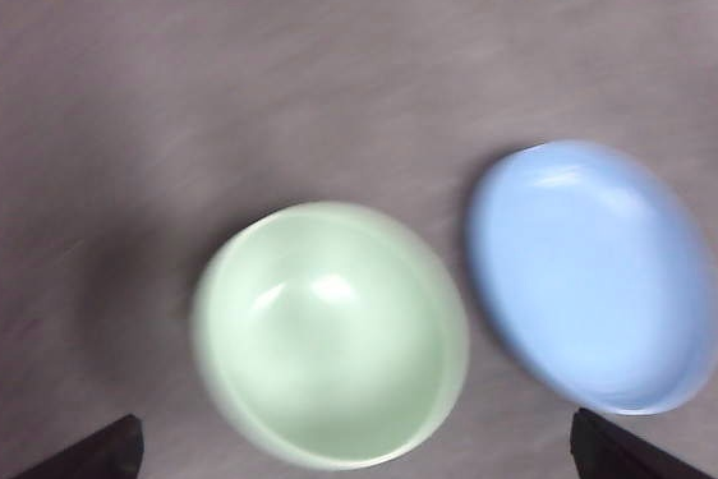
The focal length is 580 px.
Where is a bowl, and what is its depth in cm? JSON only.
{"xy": [331, 334], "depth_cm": 34.6}
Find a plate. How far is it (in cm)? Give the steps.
Position in the image: (597, 277)
Opposite edges: (526, 148), (666, 411)
Size in pixels = √((666 - 526)² + (411 - 148)²) = 298 px
Actual size ≈ 20.4 cm
Depth = focal length × actual size / size in pixels = 580 × 20.4 / 298 = 39.7 cm
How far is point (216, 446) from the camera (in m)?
0.308
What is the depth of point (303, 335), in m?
0.340
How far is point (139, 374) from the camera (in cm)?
30.5
